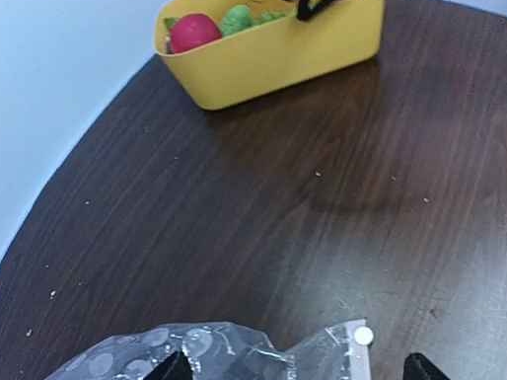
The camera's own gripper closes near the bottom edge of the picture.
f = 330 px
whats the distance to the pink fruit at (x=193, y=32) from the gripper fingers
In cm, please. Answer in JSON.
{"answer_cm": 42.3}
